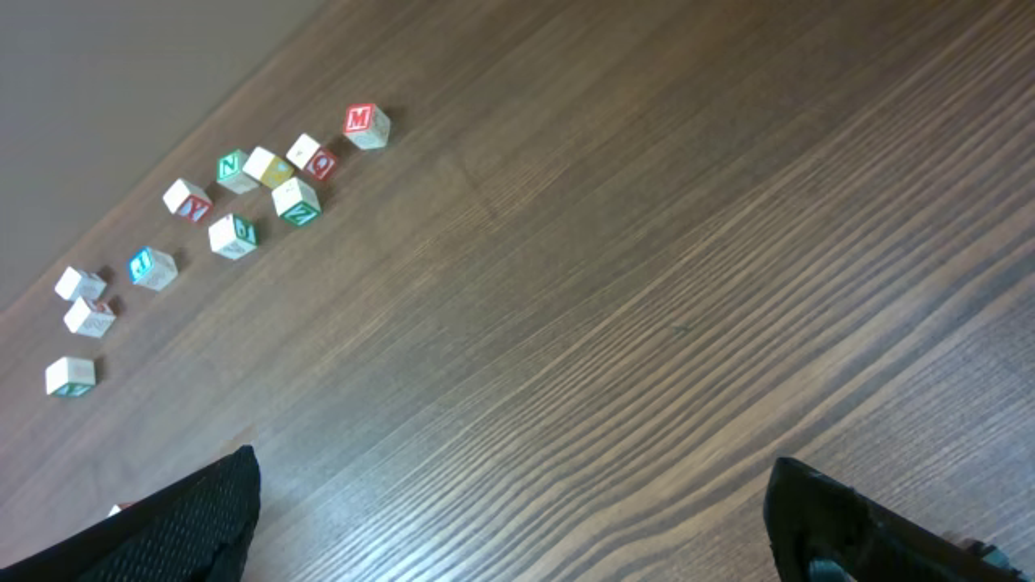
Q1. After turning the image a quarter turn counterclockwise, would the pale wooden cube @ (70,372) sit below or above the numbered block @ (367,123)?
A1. Below.

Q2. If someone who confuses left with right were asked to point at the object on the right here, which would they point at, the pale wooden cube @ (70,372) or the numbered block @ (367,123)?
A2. The pale wooden cube.

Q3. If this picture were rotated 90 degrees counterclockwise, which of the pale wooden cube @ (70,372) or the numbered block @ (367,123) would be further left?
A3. The numbered block.

